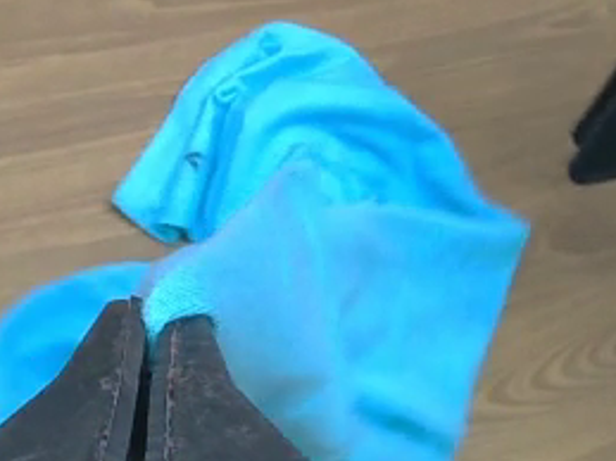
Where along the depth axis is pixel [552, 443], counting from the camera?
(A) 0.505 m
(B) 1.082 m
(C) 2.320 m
(A)
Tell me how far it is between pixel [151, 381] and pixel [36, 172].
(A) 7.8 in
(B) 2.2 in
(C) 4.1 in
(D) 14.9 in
(D)
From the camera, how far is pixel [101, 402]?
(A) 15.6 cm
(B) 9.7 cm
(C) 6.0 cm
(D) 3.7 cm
(B)
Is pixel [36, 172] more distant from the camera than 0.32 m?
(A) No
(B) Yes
(B)
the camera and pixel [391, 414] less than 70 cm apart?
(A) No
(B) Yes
(B)
